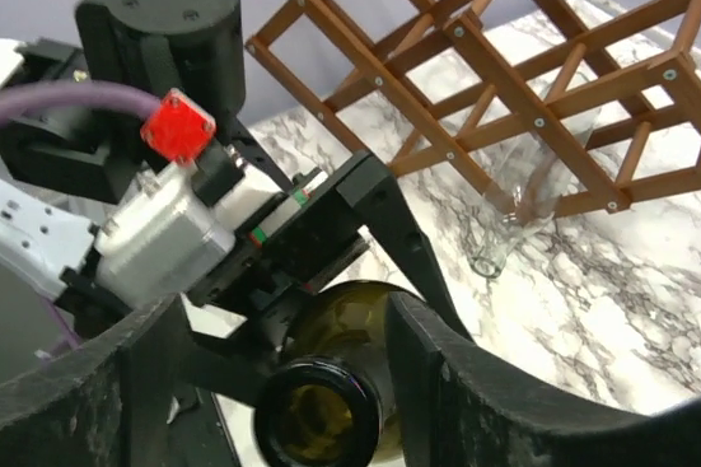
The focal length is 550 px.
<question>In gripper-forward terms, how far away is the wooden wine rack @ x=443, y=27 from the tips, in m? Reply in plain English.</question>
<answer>About 0.338 metres.</answer>
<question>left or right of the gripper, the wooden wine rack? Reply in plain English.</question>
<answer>Right for the wooden wine rack.</answer>
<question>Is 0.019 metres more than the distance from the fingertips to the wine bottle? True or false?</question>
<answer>false</answer>
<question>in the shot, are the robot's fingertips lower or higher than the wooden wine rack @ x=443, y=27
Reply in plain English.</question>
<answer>The robot's fingertips are lower in the shot.</answer>
